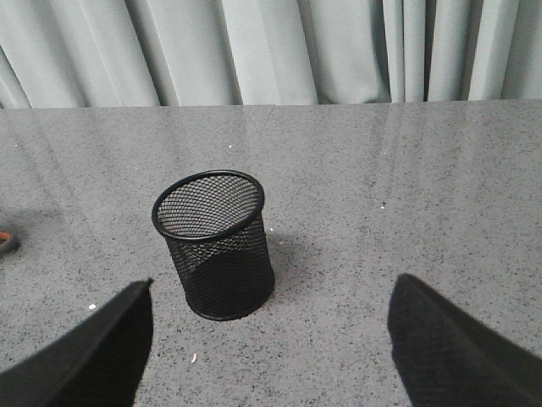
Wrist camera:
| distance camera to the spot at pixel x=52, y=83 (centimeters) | 75.9 |
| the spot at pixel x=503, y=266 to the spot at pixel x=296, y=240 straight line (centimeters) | 18.4 |
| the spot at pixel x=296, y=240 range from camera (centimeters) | 41.7 |
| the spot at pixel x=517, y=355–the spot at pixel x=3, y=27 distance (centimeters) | 87.1 |
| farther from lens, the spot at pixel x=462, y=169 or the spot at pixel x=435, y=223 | spot at pixel x=462, y=169 |
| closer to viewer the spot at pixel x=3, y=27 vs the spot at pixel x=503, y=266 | spot at pixel x=503, y=266 |
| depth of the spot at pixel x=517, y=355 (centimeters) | 7.3 |
